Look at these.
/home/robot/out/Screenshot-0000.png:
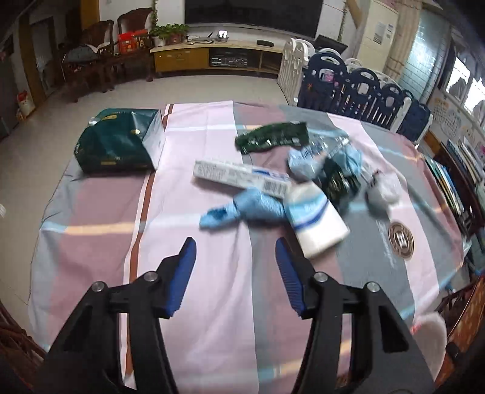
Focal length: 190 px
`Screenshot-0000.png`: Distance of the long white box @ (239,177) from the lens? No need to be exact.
0.25 meters

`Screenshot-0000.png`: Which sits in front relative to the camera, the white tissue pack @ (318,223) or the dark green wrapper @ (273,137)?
the white tissue pack

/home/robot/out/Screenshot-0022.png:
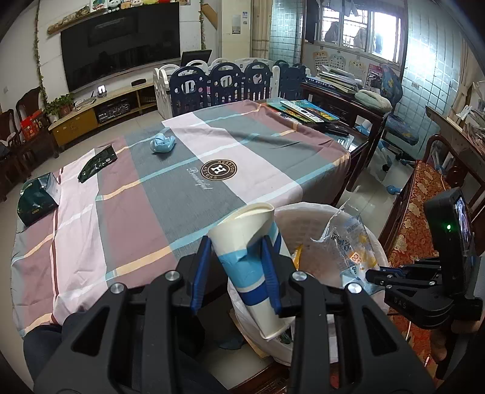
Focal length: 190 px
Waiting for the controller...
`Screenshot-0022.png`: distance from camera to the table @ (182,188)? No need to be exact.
0.38 meters

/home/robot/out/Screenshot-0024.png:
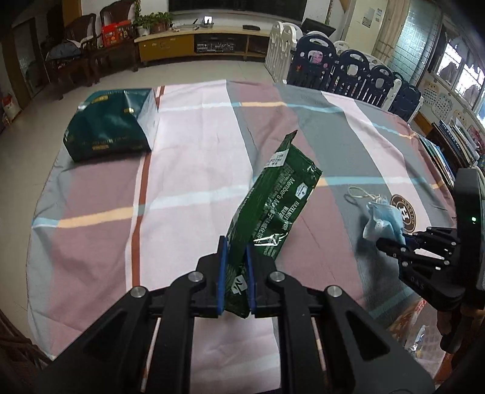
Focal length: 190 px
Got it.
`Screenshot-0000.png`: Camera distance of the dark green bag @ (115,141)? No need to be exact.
0.24 meters

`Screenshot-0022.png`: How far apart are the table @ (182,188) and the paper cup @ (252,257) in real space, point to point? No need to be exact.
0.30 meters

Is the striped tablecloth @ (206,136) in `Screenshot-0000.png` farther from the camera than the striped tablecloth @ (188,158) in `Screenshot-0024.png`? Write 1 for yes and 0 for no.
1

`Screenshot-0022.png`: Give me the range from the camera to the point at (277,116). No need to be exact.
0.63 meters

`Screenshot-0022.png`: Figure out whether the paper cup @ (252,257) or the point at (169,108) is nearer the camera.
the paper cup @ (252,257)

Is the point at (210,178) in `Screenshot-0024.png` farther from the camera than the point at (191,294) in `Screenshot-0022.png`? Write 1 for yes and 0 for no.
1

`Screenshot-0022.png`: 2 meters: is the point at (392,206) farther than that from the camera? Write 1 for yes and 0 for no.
0

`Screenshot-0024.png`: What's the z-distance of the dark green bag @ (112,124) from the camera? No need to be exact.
0.21 meters

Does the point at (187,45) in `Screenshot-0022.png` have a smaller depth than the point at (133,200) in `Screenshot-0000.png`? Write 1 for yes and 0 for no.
0

